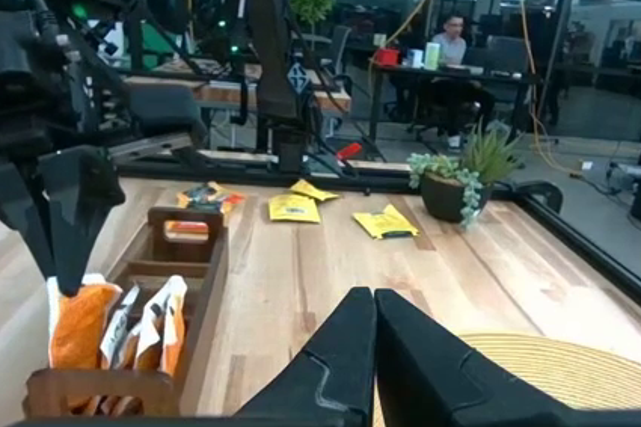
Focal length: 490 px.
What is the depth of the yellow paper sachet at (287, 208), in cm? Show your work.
Physical span ≈ 6.4 cm
Edge pixels: (269, 208), (317, 208)
Span in the image = 317 - 269 = 48 px
Distance = focal length * physical span / span in the image = 490 * 6.4 / 48 = 65.3 cm
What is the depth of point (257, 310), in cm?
43.6
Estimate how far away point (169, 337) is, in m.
0.26
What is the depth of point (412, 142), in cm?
450.5
